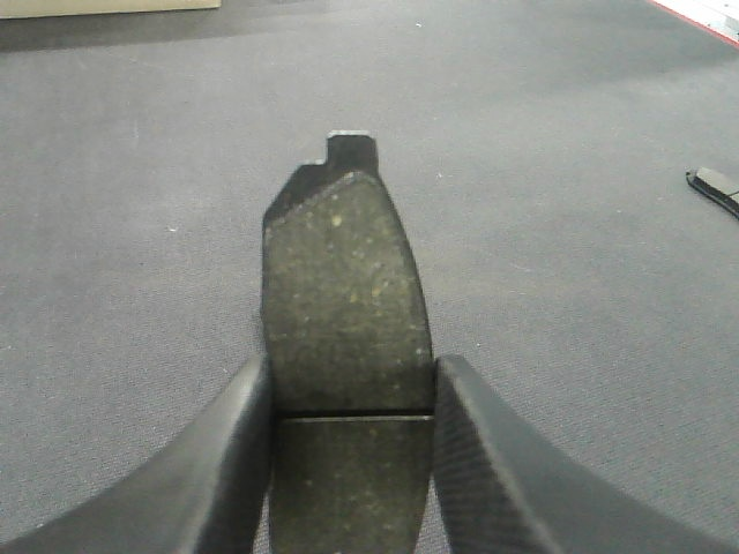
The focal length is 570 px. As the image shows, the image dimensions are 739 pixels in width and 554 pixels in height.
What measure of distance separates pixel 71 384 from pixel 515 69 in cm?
68.6

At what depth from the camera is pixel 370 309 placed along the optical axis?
0.393 feet

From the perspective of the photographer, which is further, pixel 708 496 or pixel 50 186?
pixel 50 186

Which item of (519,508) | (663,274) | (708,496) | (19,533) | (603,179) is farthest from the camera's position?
(603,179)

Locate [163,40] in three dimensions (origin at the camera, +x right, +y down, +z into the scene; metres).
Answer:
(-0.278, -0.309, 0.836)

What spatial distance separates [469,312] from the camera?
0.464m

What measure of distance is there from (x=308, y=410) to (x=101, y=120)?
64.1 centimetres

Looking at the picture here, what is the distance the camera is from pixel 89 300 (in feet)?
1.503

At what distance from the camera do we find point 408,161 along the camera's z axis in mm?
624

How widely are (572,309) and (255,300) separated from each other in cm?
26.0

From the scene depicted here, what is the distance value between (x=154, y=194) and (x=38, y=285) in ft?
0.461

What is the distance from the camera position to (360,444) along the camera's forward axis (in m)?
0.120

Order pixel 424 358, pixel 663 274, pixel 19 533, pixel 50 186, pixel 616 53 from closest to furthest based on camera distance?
pixel 424 358 < pixel 19 533 < pixel 663 274 < pixel 50 186 < pixel 616 53

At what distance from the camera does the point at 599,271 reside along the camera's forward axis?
1.658ft

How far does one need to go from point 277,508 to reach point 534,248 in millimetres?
445

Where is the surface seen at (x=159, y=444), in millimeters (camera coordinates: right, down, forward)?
(-125, 124, 371)

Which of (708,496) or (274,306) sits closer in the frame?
(274,306)

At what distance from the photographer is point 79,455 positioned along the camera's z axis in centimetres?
36.5

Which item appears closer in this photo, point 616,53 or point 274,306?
point 274,306

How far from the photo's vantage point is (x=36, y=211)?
0.537 m

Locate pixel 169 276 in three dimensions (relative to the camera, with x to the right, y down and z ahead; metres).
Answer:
(-0.156, 0.020, 0.481)

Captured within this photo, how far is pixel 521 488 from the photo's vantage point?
0.073m

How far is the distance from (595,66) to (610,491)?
86.7 cm
